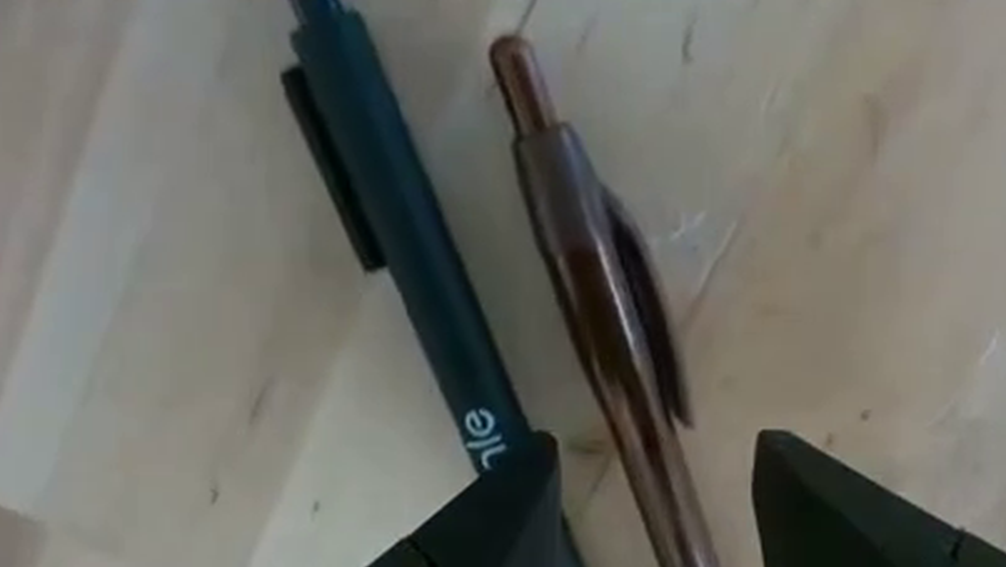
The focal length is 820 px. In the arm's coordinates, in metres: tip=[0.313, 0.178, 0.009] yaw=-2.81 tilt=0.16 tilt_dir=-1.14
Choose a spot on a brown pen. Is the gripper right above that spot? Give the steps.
Brown pen: at (592, 246)
Where the gripper would land: (668, 450)
Offset right in the picture ≈ -0.012 m
Offset up in the picture ≈ 0.030 m
Picture right, in the arm's axes = (cos(yaw), sin(yaw)) = (cos(-2.81), sin(-2.81)) = (-0.946, -0.326)
Picture up, in the arm's axes = (-sin(yaw), cos(yaw)) = (0.326, -0.946)
Move = offset right × picture right + offset up × picture up = -0.012 × (-0.946, -0.326) + 0.030 × (0.326, -0.946) = (0.021, -0.024) m
Target = tip + move = (0.313, 0.178) + (0.021, -0.024) = (0.334, 0.154) m
Distance to move = √(0.021² + (-0.024)²) = 0.032 m
Lined up (within 0.02 m)? 0.032 ≥ 0.02, so no
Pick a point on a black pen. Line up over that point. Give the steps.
Black pen: at (338, 91)
Where the gripper would land: (668, 450)
Offset right in the picture ≈ -0.046 m
Offset up in the picture ≈ 0.052 m
Picture right, in the arm's axes = (cos(yaw), sin(yaw)) = (cos(-2.81), sin(-2.81)) = (-0.946, -0.326)
Picture up, in the arm's axes = (-sin(yaw), cos(yaw)) = (0.326, -0.946)
Move = offset right × picture right + offset up × picture up = -0.046 × (-0.946, -0.326) + 0.052 × (0.326, -0.946) = (0.060, -0.034) m
Target = tip + move = (0.313, 0.178) + (0.060, -0.034) = (0.373, 0.144) m
Distance to move = √(0.060² + (-0.034)²) = 0.069 m
Lined up to begin with (within 0.02 m)? 0.069 ≥ 0.02, so no
